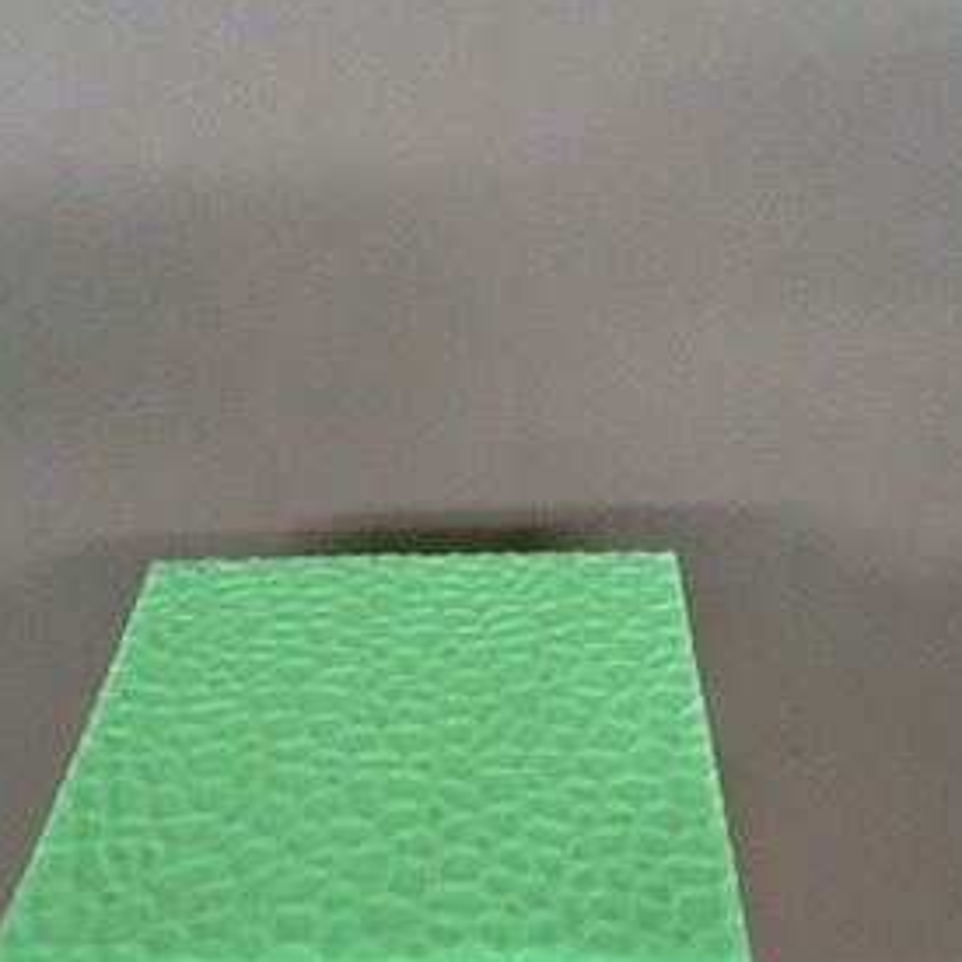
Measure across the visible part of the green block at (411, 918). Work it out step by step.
Real size ~ 5.8 cm
Edges: (8, 918), (739, 918)
Apparent size = 739 - 8 = 731 px
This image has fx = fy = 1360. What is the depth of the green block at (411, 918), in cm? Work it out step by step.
Distance from the camera = focal length * real size / apparent size = 1360 * 5.8 / 731 = 10.8 cm
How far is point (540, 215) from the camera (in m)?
0.168
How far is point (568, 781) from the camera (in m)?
0.119
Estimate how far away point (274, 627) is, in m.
0.142
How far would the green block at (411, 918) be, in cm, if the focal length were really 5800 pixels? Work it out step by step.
Distance from the camera = focal length * real size / apparent size = 5800 * 5.8 / 731 = 46.0 cm
